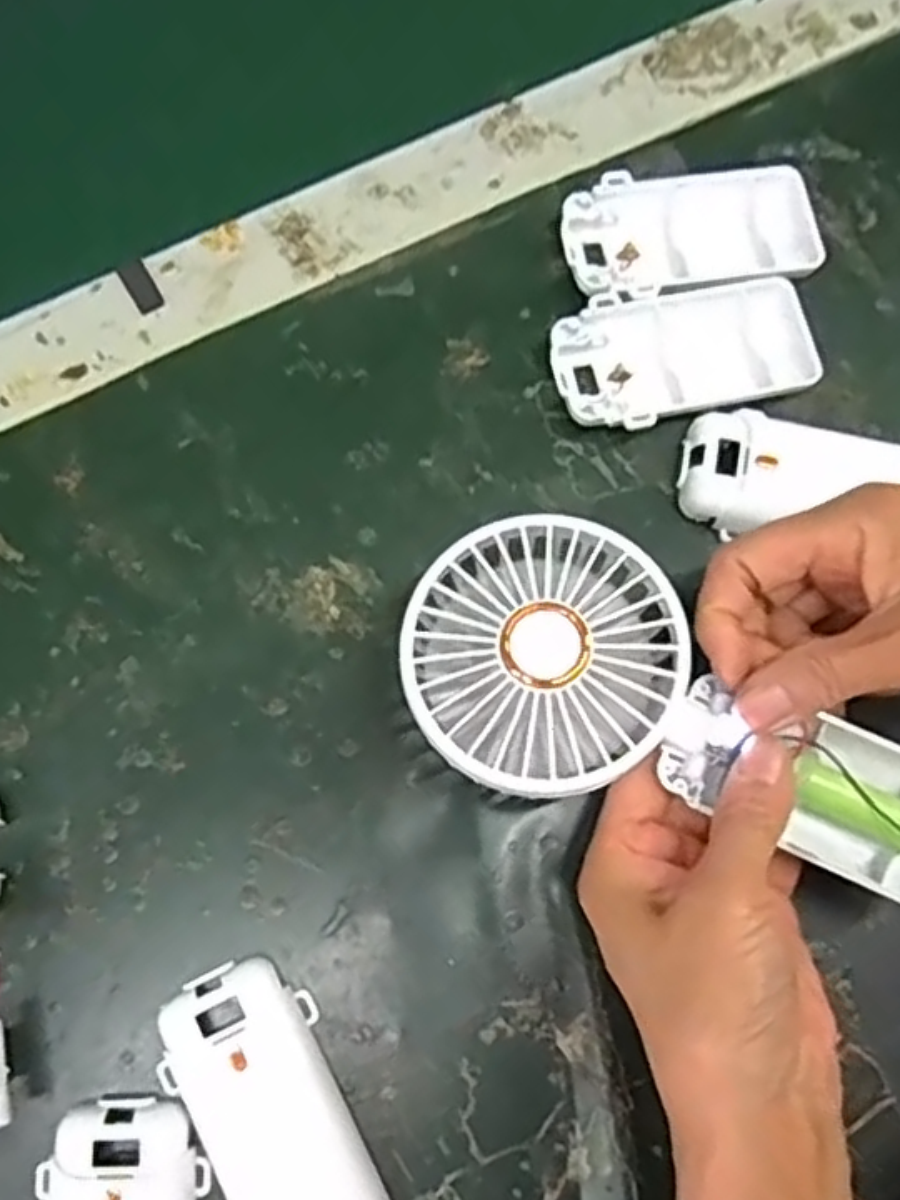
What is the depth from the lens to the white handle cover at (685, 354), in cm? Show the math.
Opposite edges: (554, 380), (814, 337)
True span across the line of sight ≈ 9.8 cm
Span in the image = √((814 − 554)² + (380 − 337)²) = 264 px
Focal length ≈ 980 px
Distance = focal length × true span / span in the image = 980 × 9.8 / 264 = 36.4 cm
